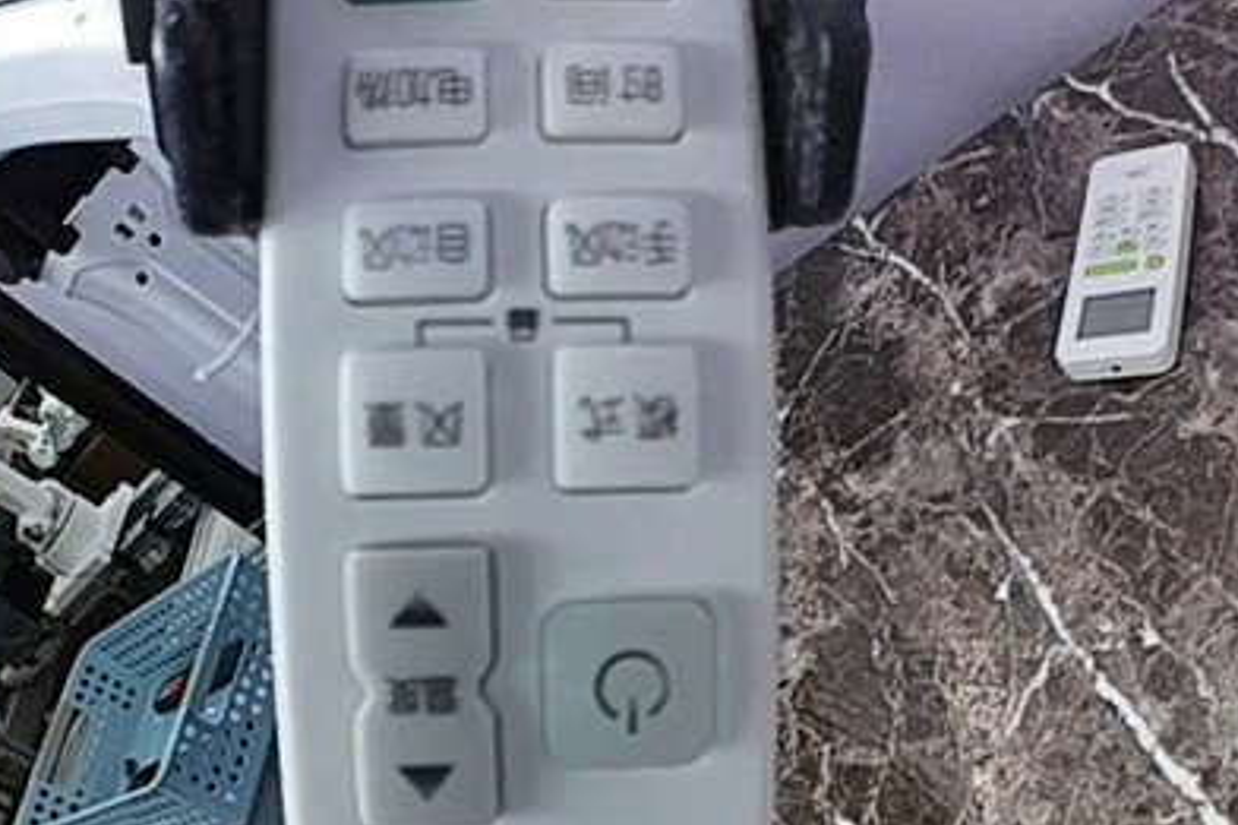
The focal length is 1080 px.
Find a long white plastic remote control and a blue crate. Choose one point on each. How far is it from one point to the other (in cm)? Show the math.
Long white plastic remote control: pixel (519, 393), depth ≈ 7.5 cm
Blue crate: pixel (175, 744), depth ≈ 70.4 cm
Gap across the image ≈ 28.1 cm
Depth gap = 70.4 - 7.5 = 62.9 cm
Straight-line distance = sqrt(gap across the image^2 + depth gap^2) = sqrt(28.1^2 + 62.9^2) = 68.9 cm
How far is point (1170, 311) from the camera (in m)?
0.40
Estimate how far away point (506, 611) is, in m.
0.08
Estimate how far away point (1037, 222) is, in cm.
50.8
